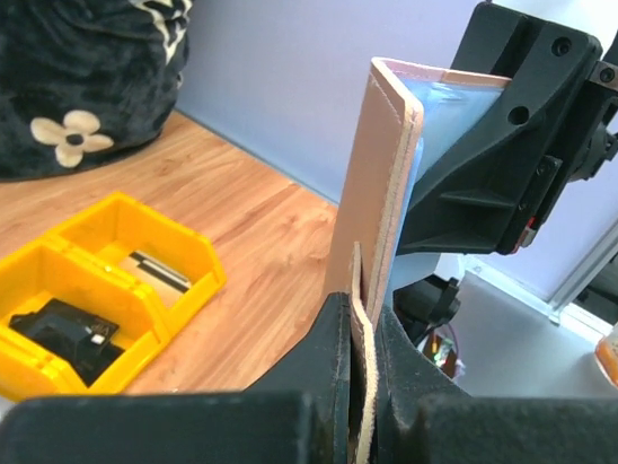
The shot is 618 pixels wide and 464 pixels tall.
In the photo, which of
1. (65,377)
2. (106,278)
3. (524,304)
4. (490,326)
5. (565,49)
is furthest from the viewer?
(524,304)

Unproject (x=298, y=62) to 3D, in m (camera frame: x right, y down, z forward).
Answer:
(-0.017, -0.317, 0.931)

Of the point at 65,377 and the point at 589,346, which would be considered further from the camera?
the point at 589,346

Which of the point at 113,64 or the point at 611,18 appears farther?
the point at 113,64

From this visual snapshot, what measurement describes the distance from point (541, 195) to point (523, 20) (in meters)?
0.074

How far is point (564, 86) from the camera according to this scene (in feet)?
0.595

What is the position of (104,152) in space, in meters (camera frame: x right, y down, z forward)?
(-0.315, -0.122, 0.804)

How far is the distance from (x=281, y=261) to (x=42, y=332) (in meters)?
0.334

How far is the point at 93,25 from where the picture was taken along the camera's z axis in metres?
0.664

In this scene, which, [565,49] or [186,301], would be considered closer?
[565,49]

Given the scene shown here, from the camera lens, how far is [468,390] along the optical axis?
0.688 m

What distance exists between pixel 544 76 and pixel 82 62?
65.2cm

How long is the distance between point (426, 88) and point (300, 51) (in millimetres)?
808

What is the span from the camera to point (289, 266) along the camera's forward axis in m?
0.774

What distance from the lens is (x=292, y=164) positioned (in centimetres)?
104.0

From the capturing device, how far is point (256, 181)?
0.921 metres

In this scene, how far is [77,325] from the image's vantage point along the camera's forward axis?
57.8 centimetres

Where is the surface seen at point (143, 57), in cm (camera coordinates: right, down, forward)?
(-23.3, -25.0, 73.6)

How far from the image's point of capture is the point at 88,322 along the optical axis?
586mm

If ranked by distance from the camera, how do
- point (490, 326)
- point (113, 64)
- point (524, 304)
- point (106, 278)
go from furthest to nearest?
point (524, 304) → point (490, 326) → point (113, 64) → point (106, 278)

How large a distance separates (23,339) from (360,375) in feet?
1.551

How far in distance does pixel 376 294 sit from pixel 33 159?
2.468 feet

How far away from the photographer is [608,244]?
2.584 ft
